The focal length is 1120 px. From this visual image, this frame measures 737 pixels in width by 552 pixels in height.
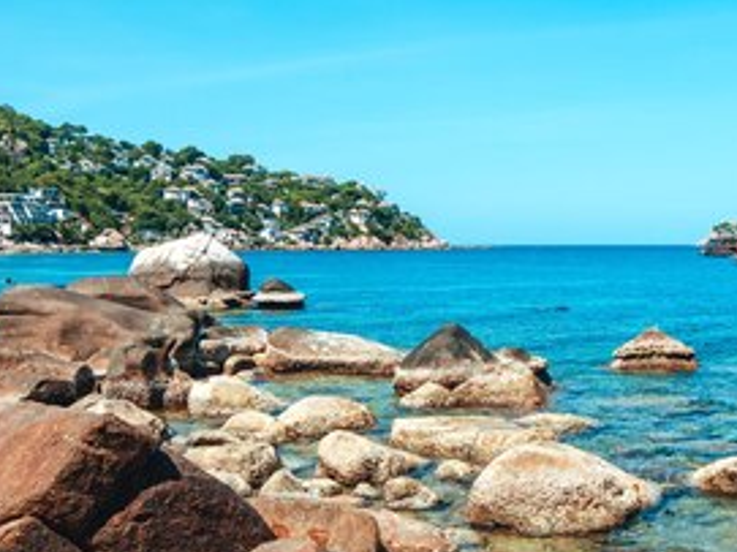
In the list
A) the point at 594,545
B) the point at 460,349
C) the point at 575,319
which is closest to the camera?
the point at 594,545

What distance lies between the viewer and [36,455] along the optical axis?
804cm

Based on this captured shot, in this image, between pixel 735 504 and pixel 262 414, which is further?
pixel 262 414

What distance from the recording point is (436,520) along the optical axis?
17635 millimetres

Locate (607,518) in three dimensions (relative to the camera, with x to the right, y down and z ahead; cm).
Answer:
(368, 374, 1673)

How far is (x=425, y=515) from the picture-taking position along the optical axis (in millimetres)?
18174

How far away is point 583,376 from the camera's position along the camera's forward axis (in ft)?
122

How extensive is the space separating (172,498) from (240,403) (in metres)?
22.0

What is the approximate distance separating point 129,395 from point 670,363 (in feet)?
60.4

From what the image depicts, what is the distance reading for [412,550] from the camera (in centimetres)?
1460

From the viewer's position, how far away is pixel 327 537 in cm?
1185

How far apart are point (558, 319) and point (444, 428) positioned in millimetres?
44187

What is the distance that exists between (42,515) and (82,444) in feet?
1.76

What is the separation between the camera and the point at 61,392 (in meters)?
29.4

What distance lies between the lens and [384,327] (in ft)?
199

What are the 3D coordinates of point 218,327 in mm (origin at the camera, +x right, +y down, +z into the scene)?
(-6211, 2241, 48362)

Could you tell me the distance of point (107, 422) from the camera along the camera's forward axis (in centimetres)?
793

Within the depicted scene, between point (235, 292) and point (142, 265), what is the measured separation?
6.04 meters

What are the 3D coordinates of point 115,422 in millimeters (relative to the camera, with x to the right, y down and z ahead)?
(-1739, 1033, 8023)

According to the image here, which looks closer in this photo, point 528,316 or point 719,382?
point 719,382

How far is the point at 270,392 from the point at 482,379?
6898 millimetres

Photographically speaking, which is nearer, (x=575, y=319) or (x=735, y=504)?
(x=735, y=504)

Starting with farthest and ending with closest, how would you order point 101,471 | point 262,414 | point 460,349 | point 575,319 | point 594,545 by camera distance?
1. point 575,319
2. point 460,349
3. point 262,414
4. point 594,545
5. point 101,471
